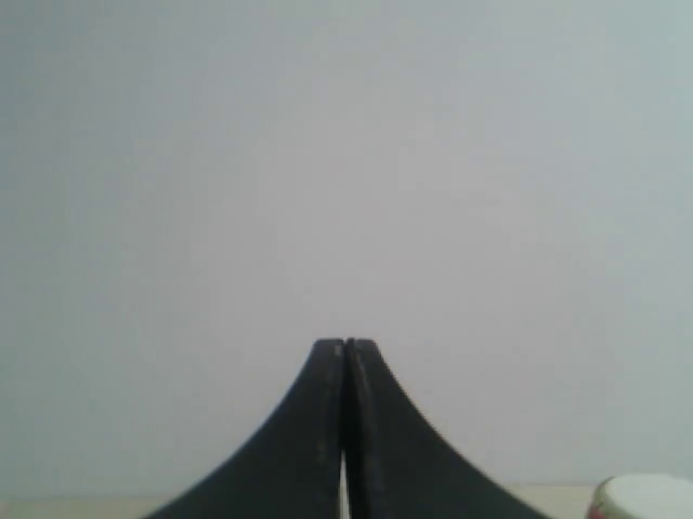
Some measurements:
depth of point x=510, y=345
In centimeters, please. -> roughly 66.5 centimeters
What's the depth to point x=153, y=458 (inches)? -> roughly 26.1 inches
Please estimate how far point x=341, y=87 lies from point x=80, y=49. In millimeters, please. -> roughly 295 millimeters
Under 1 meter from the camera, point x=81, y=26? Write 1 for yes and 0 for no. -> 1
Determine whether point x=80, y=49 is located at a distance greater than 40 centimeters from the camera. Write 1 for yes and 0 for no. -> 1
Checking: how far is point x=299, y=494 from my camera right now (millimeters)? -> roughly 62 millimeters
